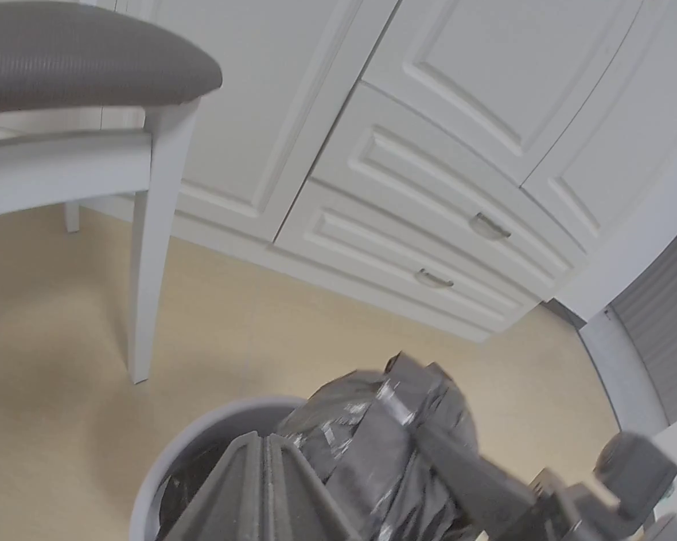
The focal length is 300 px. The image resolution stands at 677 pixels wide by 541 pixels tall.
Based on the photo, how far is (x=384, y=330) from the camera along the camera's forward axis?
77.5 centimetres

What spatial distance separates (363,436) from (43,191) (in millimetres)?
225

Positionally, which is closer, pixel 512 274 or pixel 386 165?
pixel 386 165

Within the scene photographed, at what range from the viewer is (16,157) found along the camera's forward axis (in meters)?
0.09

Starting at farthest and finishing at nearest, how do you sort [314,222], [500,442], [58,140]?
1. [500,442]
2. [314,222]
3. [58,140]

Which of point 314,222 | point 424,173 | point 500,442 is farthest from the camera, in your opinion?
point 500,442

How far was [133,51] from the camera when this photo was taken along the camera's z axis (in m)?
0.11

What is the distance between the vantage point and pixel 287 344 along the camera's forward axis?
1.904 ft

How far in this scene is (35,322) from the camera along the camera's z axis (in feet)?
1.02

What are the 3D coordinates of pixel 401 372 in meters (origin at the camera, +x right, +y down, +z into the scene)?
(0.038, 0.059, 0.172)

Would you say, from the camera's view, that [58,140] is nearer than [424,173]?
Yes

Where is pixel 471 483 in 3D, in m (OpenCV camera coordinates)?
(0.073, 0.103, 0.127)

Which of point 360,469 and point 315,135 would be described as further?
point 315,135

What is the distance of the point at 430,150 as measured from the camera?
0.52 meters

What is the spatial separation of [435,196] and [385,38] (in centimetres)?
29.7

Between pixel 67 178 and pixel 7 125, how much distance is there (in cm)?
61.2

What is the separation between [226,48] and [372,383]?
0.49 metres

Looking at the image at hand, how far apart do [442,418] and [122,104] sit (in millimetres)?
234

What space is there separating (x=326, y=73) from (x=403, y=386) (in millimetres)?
454

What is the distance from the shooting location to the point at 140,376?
34.8 centimetres

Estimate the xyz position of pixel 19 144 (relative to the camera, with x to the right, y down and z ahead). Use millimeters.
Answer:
(-152, -69, 86)

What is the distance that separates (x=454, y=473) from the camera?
0.444 ft

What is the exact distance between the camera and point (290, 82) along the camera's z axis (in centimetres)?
42.4
